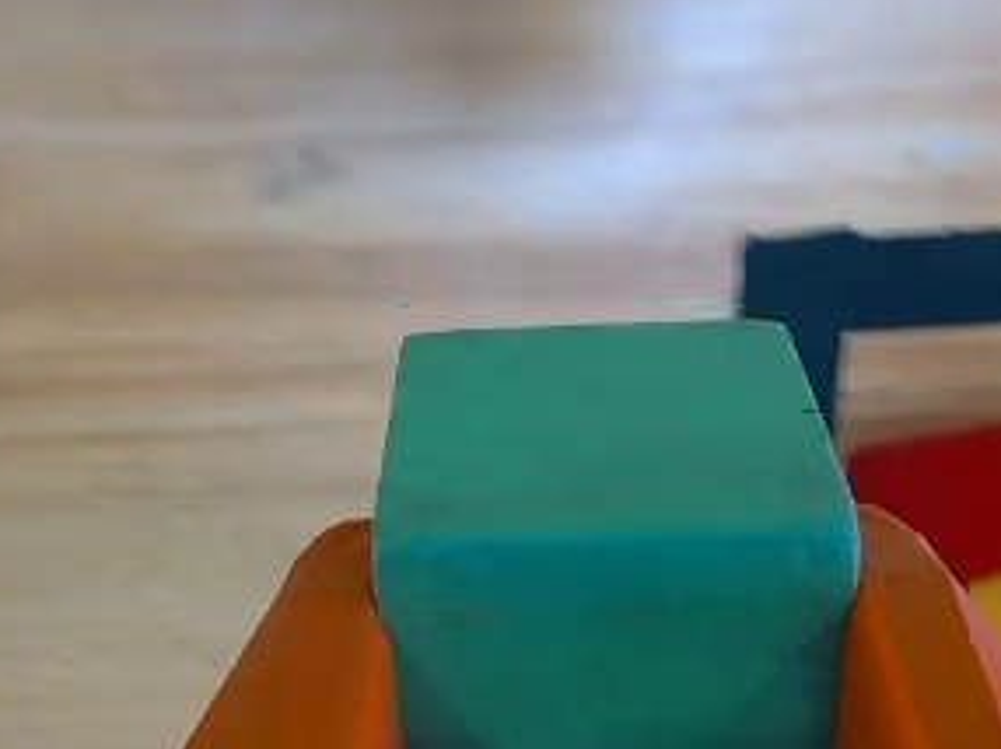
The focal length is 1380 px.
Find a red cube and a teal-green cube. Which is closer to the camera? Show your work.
Red cube: at (999, 495), depth ≈ 25.0 cm
Teal-green cube: at (610, 509), depth ≈ 11.7 cm
Compare the depths: 11.7 < 25.0
Answer: teal-green cube
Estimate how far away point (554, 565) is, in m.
0.114
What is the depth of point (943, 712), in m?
0.104
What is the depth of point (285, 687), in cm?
11.0
